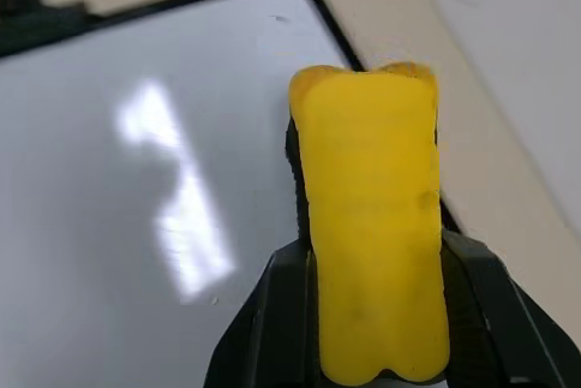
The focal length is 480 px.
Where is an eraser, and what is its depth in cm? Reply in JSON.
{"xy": [372, 269], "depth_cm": 8.7}
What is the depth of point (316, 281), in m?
0.088
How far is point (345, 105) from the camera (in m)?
0.098
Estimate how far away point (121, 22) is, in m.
0.120
